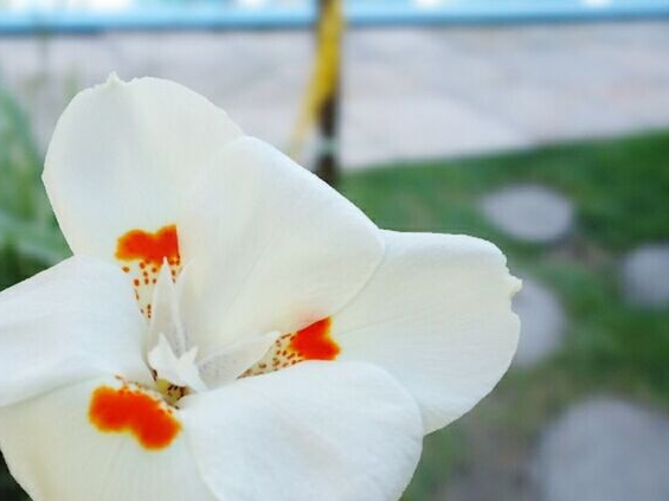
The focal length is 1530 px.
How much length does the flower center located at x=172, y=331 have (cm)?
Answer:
2.8
